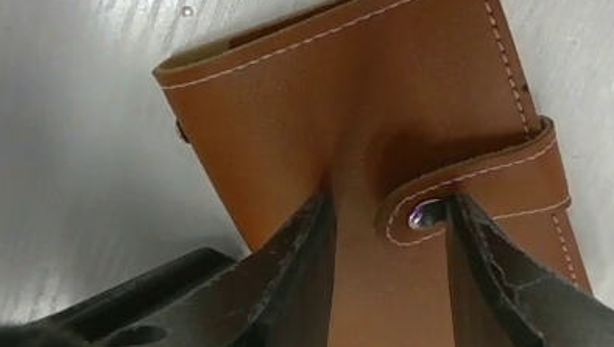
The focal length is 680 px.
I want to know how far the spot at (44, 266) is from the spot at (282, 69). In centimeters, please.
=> approx 9.2 cm
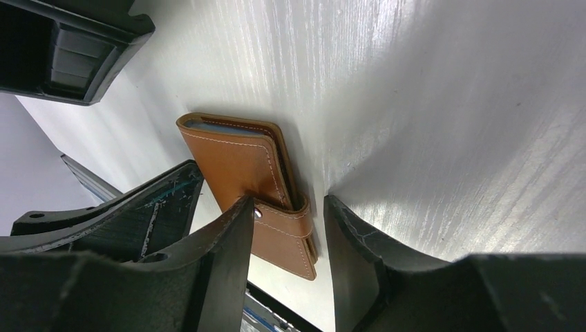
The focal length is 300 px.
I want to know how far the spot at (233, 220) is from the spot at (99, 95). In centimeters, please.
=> approx 13.4 cm
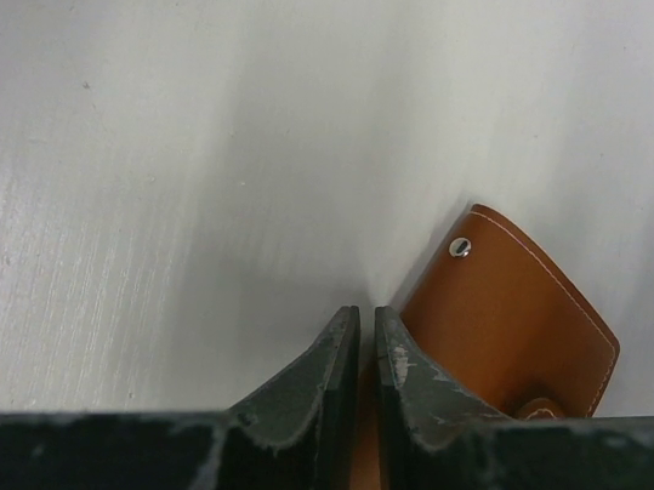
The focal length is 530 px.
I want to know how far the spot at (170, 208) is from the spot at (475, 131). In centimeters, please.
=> approx 9.5 cm
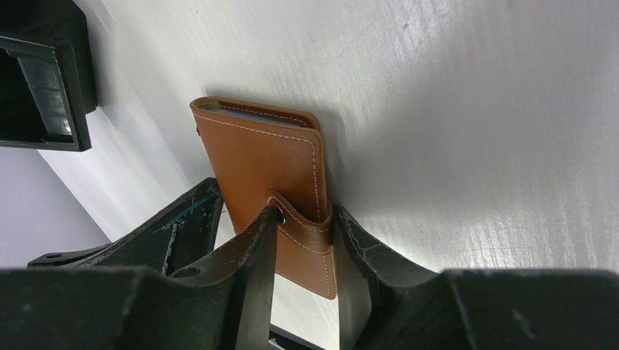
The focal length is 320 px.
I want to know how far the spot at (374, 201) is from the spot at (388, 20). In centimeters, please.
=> approx 7.1 cm
